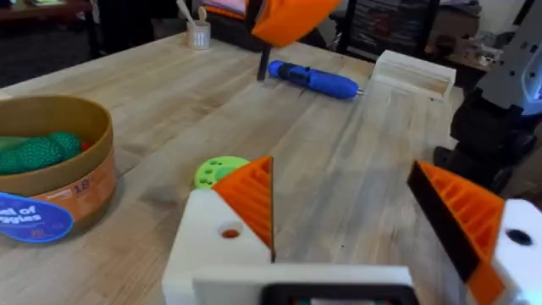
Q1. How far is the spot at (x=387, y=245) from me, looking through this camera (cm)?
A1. Roughly 35.8 cm.

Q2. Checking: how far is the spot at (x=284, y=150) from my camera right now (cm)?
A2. Depth: 48.6 cm.

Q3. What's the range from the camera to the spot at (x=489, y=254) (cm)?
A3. Depth: 10.8 cm.

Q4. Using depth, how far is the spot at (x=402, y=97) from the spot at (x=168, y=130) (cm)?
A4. ~53.9 cm

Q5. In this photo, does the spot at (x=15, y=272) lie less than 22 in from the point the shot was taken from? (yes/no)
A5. yes

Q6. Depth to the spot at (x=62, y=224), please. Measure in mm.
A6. I'd say 293 mm.

